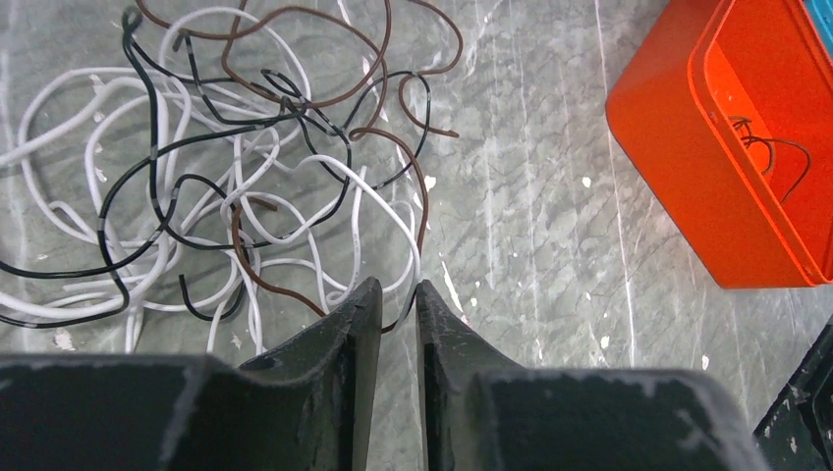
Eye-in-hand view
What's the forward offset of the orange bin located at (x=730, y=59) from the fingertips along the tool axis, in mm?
272 millimeters
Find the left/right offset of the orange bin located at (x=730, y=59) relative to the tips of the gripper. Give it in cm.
Right 27.7 centimeters
